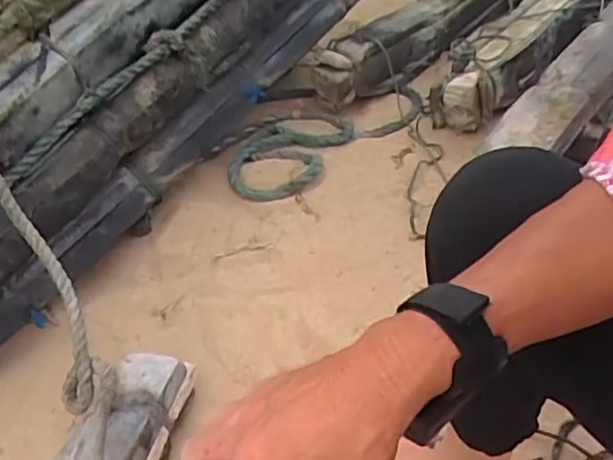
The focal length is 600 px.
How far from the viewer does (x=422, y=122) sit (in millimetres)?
1184

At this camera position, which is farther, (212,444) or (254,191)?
(254,191)

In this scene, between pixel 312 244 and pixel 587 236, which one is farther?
pixel 312 244

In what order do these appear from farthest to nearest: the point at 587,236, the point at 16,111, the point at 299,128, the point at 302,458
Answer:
the point at 299,128 > the point at 16,111 > the point at 587,236 > the point at 302,458

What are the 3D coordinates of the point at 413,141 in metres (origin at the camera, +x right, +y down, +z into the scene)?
(0.209, -0.173, 1.166)

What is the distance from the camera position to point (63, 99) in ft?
2.869

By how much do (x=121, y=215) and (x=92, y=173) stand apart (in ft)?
0.282

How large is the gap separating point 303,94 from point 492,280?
1.024m

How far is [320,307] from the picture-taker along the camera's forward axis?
954 mm

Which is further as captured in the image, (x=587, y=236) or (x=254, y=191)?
(x=254, y=191)

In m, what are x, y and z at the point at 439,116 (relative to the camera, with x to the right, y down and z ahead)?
(0.260, -0.222, 1.174)

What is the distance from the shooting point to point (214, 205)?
108.9 centimetres

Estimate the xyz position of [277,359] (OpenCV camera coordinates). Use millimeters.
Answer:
(-43, 195, 893)

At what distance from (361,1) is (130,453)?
1.018 metres

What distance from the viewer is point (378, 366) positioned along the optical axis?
0.314 metres

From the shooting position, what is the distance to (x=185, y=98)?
1.024 metres

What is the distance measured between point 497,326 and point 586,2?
44.21 inches

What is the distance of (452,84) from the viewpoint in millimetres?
1125

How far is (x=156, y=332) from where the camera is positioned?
3.081 feet

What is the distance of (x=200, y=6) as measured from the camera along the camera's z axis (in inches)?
39.82

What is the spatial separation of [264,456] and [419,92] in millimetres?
1096

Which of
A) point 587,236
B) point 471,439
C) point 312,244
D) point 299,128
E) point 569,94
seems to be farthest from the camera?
point 299,128

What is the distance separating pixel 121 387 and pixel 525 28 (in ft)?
3.226
